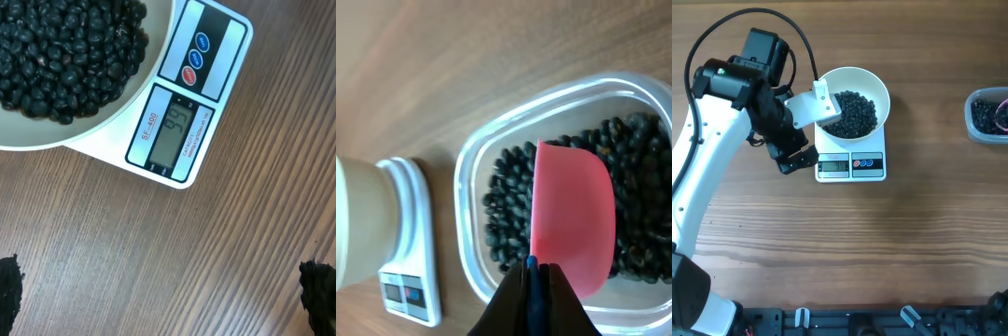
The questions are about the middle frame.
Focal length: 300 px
how far till the fingertips are even with the pink scoop at 566,215
Use centimetres.
about 3.1 cm
Before grasping the pink scoop at 566,215, should you move the gripper right?
yes
In the gripper's own coordinates, how far up or down is the pink scoop at 566,215 from its approach axis? Use centimetres.
0.3 cm up
